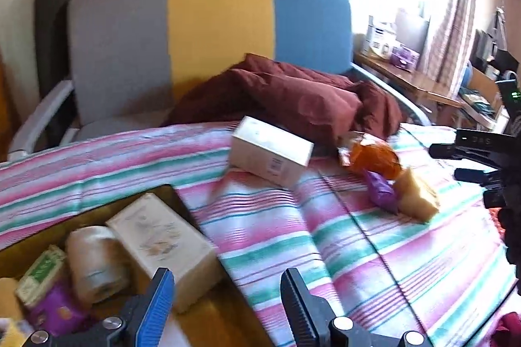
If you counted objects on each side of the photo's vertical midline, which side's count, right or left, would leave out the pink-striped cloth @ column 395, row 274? left
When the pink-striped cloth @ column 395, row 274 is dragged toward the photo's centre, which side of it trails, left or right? right
